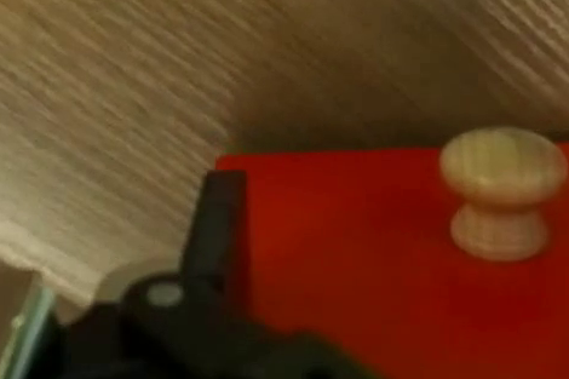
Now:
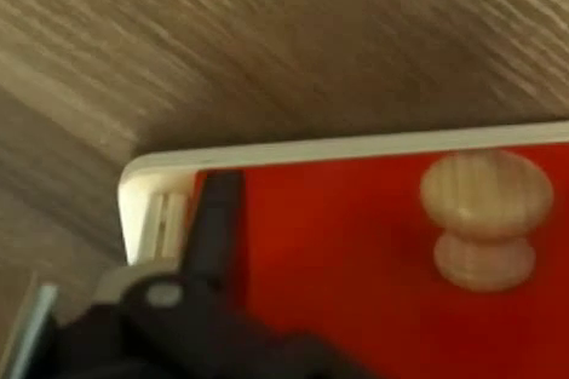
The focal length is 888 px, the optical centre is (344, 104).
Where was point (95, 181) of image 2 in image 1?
hidden
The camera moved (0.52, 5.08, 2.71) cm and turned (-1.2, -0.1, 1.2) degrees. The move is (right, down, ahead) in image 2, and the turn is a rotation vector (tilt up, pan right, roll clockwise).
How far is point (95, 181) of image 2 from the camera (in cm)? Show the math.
In image 1: hidden, so can't triangulate
Estimated depth ≈ 22.1 cm
